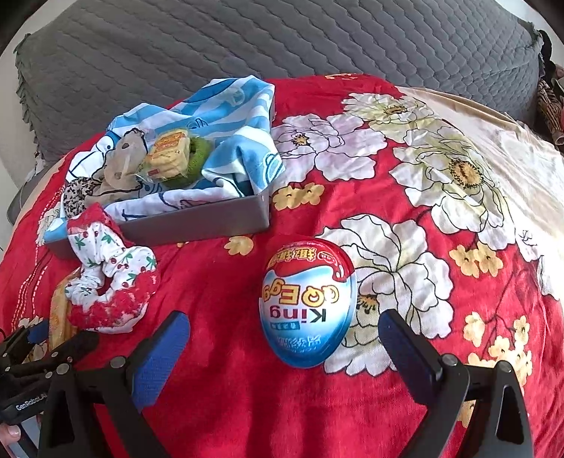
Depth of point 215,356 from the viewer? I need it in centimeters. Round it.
12 cm.
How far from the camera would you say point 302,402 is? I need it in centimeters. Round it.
10 cm.
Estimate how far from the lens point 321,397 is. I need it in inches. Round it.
4 in.
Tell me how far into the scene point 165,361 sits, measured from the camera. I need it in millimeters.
77 mm.
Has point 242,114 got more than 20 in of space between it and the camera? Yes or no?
No.
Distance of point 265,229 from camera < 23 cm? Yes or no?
Yes.
